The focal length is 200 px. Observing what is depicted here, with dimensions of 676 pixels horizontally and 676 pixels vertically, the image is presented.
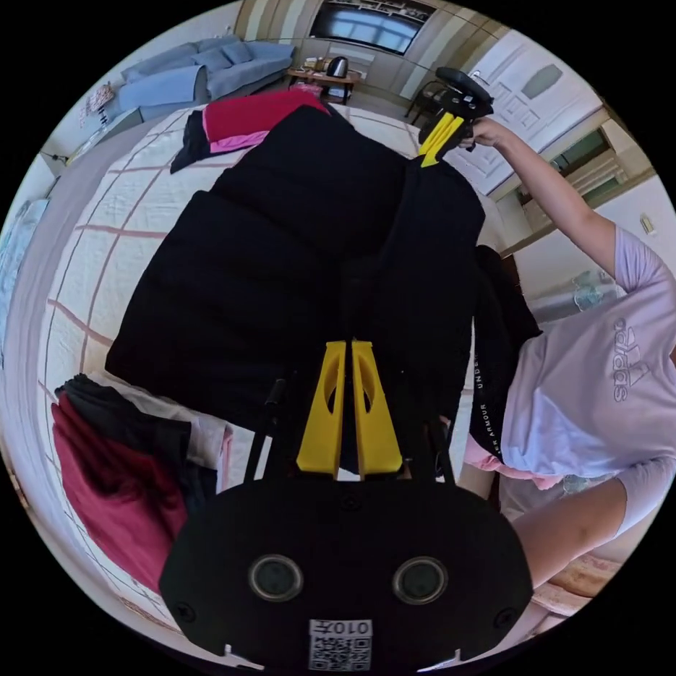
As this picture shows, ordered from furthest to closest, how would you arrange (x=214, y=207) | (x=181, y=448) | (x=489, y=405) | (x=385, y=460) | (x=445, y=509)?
(x=489, y=405), (x=214, y=207), (x=181, y=448), (x=385, y=460), (x=445, y=509)

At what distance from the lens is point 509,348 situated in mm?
437

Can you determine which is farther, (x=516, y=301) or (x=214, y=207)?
(x=516, y=301)

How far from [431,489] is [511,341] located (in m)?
0.625

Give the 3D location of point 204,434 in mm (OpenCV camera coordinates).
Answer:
(-153, 108, 186)

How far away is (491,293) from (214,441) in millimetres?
684

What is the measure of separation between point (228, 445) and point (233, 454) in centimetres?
1.3

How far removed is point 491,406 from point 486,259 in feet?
1.422

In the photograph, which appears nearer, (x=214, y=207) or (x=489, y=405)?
(x=214, y=207)

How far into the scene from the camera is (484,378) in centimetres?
44.2

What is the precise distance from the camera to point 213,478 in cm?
16.6

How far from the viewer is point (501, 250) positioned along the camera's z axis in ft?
4.860

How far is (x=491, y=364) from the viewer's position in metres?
0.437

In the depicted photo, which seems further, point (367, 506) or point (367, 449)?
point (367, 449)

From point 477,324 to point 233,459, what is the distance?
1.974 ft

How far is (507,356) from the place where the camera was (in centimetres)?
43.1

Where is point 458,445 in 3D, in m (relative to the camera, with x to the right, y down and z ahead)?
(0.221, 0.193, 0.297)

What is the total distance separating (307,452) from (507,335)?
62.0 centimetres

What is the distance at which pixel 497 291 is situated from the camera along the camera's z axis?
1.564 ft

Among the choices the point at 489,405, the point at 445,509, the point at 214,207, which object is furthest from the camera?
the point at 489,405

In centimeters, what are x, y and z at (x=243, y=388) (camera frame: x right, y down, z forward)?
(-11.1, 5.8, 21.8)

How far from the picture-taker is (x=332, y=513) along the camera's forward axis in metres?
0.041

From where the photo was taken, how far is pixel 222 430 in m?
0.205
